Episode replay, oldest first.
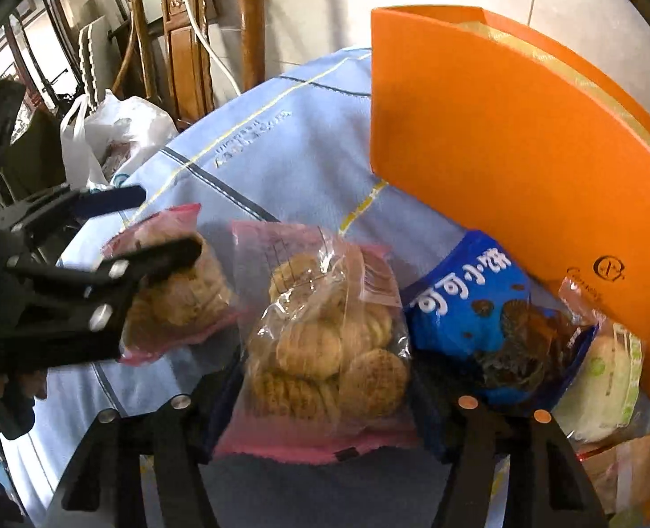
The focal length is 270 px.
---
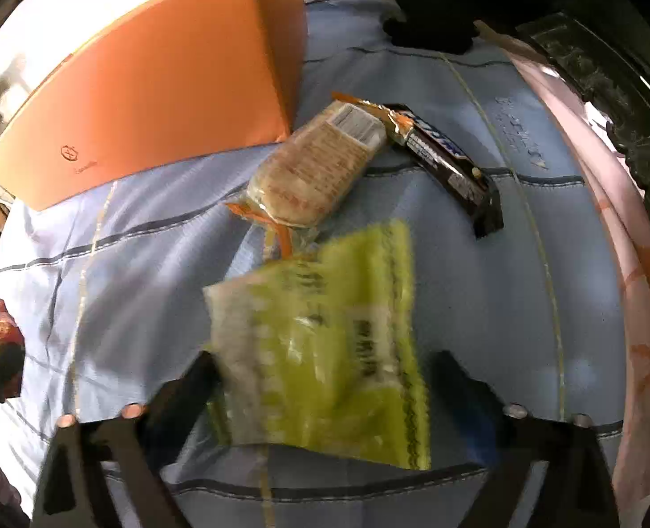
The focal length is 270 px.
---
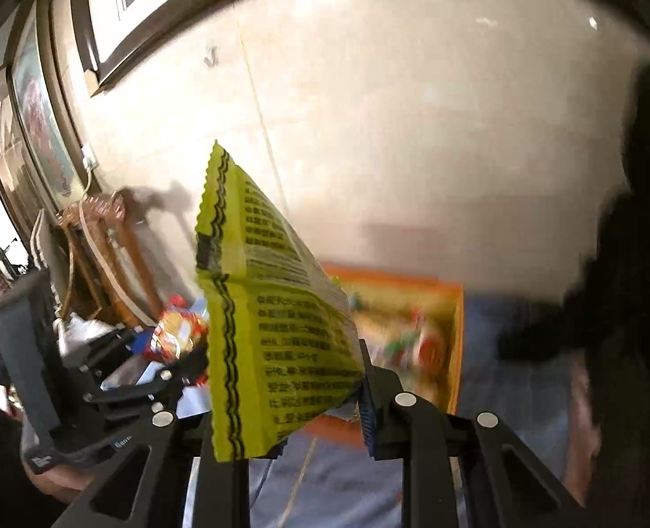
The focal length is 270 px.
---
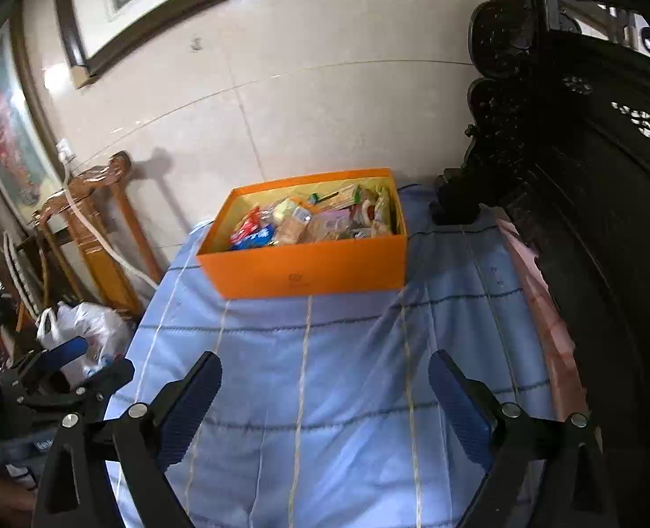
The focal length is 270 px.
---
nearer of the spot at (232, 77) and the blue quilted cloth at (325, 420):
the blue quilted cloth at (325, 420)
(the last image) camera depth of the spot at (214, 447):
30 cm
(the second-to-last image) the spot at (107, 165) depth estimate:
56 cm
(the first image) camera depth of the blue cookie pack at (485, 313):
10 cm
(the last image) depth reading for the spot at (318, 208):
51 cm
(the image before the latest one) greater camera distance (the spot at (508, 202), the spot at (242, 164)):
the spot at (242, 164)
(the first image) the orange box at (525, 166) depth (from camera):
9 cm
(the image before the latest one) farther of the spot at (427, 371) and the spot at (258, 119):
the spot at (258, 119)
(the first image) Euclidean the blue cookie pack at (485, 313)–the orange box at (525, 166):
7 cm
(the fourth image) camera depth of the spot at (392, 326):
39 cm
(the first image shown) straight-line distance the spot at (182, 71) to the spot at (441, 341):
66 cm
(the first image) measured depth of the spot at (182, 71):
43 cm
